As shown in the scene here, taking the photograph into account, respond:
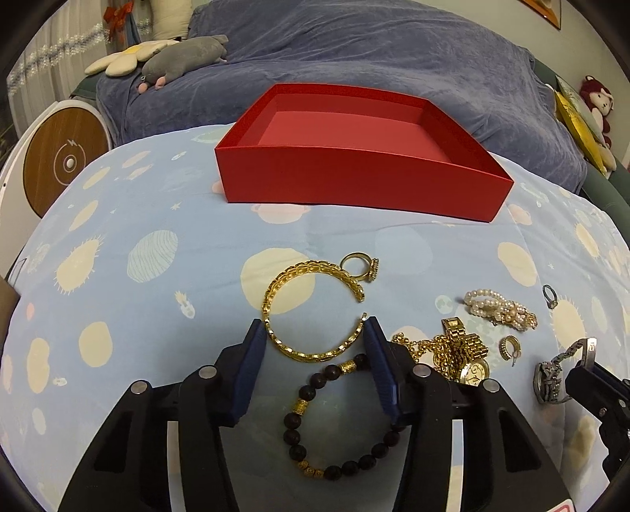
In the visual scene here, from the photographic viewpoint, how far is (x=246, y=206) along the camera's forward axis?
0.600 ft

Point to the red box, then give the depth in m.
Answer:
(354, 157), 0.150 m

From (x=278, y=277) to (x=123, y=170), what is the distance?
0.966 ft

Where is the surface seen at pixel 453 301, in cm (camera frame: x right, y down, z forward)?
(8.8, 2.3, 13.8)

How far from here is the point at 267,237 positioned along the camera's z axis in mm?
164

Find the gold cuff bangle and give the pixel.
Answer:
(312,310)

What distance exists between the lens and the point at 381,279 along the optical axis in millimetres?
147

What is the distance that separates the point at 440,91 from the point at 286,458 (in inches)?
36.45

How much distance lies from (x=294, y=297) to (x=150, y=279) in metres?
0.102

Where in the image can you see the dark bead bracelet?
(338,417)

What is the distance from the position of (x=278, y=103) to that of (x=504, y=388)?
42.2cm

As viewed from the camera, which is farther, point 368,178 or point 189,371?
point 368,178

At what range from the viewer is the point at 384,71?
0.630 metres

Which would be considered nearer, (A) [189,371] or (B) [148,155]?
(A) [189,371]

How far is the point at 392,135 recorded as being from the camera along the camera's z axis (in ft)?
0.932

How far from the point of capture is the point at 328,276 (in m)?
0.147

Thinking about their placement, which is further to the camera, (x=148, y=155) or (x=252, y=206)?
(x=148, y=155)

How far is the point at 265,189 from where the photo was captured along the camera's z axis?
6.86 inches

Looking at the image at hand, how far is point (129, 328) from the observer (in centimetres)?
11.7

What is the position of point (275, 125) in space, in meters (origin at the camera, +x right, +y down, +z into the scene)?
(-0.055, -0.187, 0.286)
